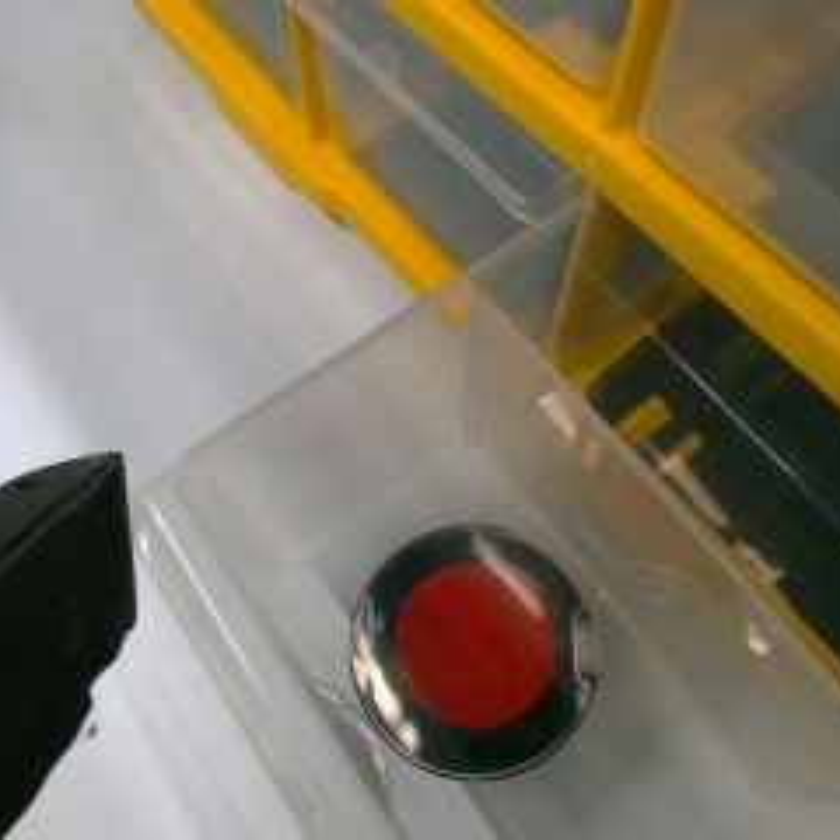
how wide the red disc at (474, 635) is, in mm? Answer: 39 mm
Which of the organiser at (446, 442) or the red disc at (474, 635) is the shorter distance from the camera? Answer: The red disc
